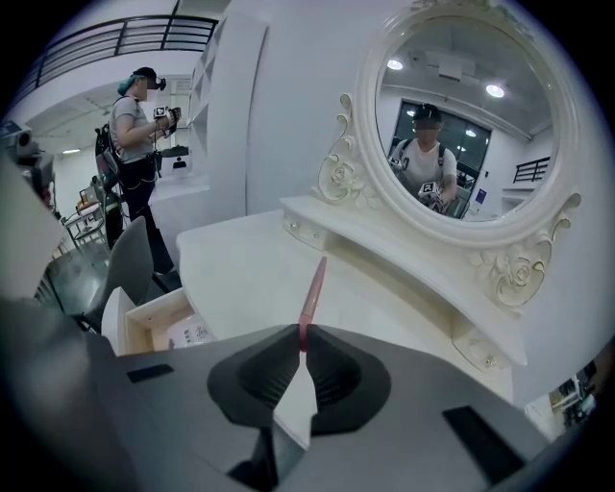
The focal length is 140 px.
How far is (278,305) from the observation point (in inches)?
9.43

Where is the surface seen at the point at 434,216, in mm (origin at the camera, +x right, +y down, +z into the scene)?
(289, -81, 252)

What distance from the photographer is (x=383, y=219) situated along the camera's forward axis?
33.9 centimetres

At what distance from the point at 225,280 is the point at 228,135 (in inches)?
34.28

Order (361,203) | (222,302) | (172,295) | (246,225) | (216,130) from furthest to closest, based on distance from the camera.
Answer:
(216,130) > (246,225) > (361,203) > (172,295) > (222,302)

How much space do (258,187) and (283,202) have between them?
51.8 cm

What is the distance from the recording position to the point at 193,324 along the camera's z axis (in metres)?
0.287

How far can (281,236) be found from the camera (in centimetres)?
42.1

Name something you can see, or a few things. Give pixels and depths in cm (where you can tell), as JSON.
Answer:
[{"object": "white worktop", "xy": [249, 259], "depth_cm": 32.0}, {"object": "thin pink stick", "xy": [311, 288]}, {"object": "mirror", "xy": [461, 115]}]

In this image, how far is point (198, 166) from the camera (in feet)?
3.479

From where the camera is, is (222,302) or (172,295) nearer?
(222,302)

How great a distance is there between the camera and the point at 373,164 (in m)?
0.302

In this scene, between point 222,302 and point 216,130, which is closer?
point 222,302

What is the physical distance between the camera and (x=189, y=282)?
9.27 inches

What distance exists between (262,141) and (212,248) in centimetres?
67.0

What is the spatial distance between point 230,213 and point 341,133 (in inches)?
33.97

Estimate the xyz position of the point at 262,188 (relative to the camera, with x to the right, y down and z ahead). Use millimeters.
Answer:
(-239, -373, 780)

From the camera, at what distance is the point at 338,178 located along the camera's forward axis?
37.0 centimetres
